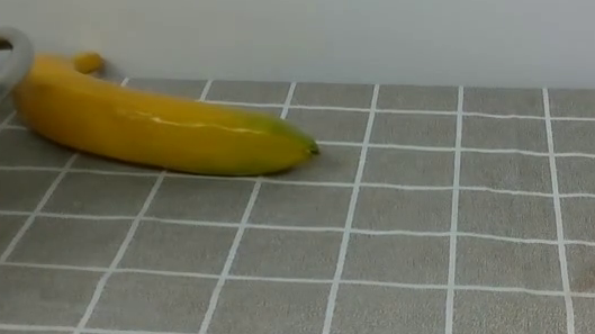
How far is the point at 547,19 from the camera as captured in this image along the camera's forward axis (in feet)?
1.725

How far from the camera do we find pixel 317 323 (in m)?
0.371

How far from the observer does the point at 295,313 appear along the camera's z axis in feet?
1.235

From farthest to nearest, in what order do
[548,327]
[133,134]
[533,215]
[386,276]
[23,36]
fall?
[23,36] → [133,134] → [533,215] → [386,276] → [548,327]

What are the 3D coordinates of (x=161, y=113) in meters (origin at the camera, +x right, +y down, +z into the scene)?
(-0.060, -0.024, 0.459)

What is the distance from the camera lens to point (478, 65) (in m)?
0.546

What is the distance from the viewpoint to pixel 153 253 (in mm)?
415

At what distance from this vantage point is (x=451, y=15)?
53.1 cm

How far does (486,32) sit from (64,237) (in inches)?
9.62

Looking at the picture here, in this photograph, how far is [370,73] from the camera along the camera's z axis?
1.825 ft

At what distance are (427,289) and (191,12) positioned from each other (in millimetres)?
235

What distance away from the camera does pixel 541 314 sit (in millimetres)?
370

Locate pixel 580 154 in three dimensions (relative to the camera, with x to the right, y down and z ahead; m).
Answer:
(0.133, -0.006, 0.470)

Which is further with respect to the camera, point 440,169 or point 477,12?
point 477,12

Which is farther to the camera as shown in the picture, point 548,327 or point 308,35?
point 308,35

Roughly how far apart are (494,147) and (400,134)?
1.82 inches

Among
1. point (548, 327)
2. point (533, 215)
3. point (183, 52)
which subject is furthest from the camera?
point (183, 52)

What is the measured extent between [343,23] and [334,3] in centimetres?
1.2

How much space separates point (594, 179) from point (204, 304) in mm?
187

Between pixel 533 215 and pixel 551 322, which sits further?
pixel 533 215

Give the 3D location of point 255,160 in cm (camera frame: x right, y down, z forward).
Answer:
(-1.9, -0.3, 45.8)

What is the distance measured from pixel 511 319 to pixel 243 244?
11.4cm

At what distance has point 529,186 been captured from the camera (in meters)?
0.448
